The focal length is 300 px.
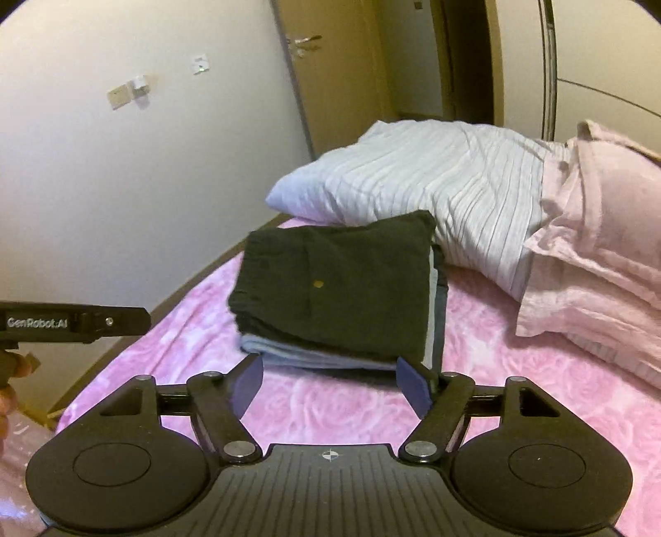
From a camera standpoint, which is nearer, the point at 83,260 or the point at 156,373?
the point at 156,373

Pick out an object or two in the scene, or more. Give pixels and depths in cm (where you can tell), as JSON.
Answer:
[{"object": "striped white pillow", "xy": [433, 177], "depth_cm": 52.9}, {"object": "dark green pants", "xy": [343, 284], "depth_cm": 41.9}, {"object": "pale pink pillow", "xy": [599, 248]}]

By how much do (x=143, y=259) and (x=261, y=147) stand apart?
0.809 m

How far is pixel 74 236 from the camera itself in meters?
0.920

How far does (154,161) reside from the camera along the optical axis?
1.085 meters

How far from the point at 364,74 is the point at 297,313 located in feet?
5.990

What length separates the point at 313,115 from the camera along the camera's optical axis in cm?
149.1

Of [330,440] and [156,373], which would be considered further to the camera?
[156,373]

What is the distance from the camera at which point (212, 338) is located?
0.498m

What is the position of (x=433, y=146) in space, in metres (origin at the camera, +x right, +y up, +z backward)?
(0.254, 0.337, -0.665)

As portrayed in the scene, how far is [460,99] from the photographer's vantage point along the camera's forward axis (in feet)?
8.105

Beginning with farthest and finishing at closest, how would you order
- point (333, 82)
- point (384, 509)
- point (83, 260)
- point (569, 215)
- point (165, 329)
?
point (333, 82), point (83, 260), point (165, 329), point (569, 215), point (384, 509)

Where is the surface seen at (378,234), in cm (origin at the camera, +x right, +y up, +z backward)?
(7.6, 7.9, -46.6)

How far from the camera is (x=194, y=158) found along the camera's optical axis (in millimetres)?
1223

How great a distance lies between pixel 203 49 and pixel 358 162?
3.455 ft

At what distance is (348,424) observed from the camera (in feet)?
1.221

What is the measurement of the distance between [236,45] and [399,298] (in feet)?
4.728

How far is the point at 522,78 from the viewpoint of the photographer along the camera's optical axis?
1128mm
